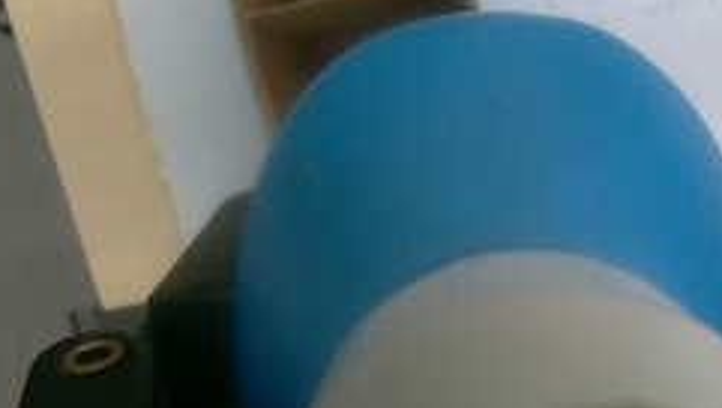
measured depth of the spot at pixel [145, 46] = 0.47 metres
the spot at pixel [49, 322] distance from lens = 1.23 metres
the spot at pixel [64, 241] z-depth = 1.21 metres
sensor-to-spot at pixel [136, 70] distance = 0.47 metres
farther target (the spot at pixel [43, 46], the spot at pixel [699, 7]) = the spot at pixel [43, 46]
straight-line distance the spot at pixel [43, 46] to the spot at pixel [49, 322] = 0.88 metres
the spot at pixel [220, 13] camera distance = 0.46 metres
